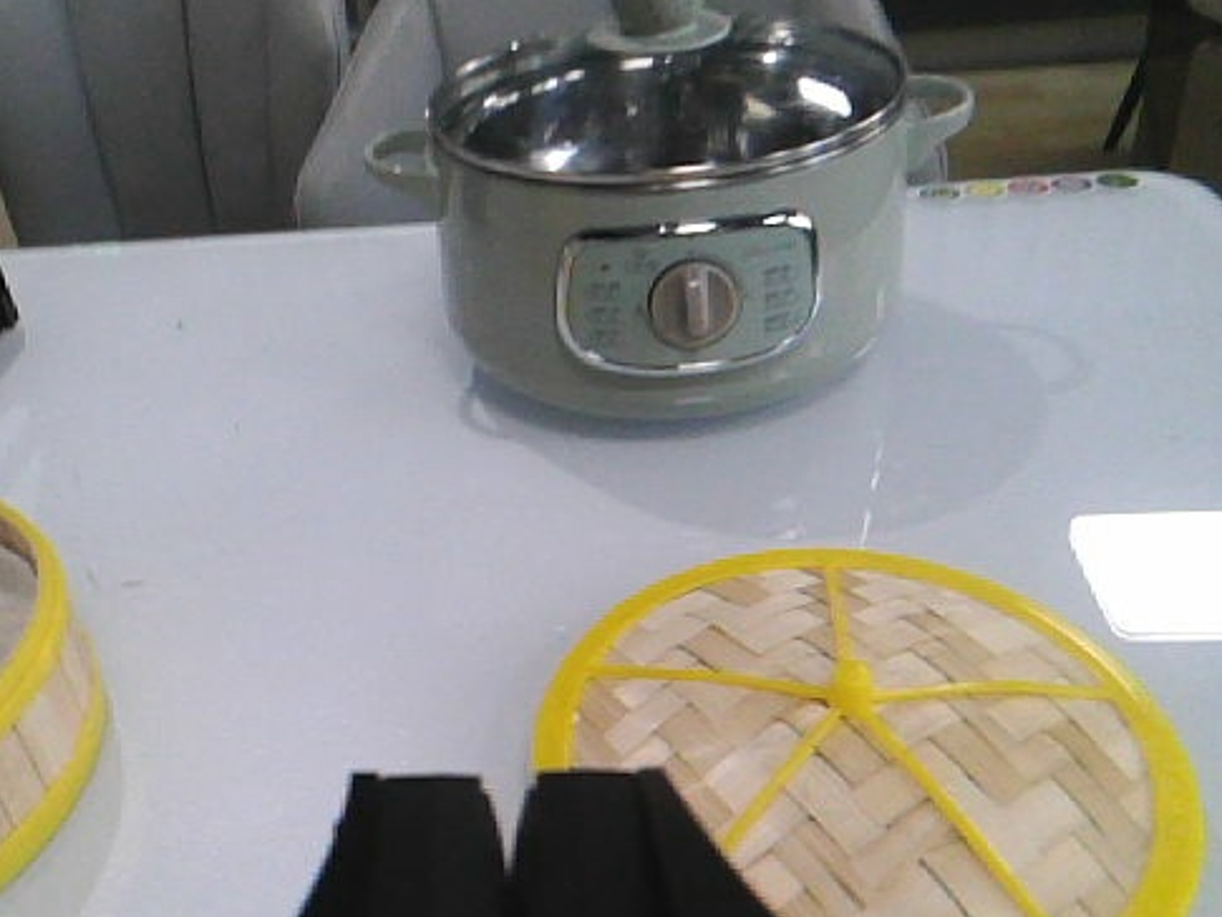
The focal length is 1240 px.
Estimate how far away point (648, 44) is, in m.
0.599
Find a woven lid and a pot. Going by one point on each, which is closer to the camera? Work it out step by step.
Woven lid: pixel (953, 797), depth ≈ 39.0 cm
Pot: pixel (663, 187), depth ≈ 53.9 cm
Depths: 39.0 < 53.9
Closer to the camera: woven lid
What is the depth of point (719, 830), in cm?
39.5
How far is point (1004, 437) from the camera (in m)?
0.603
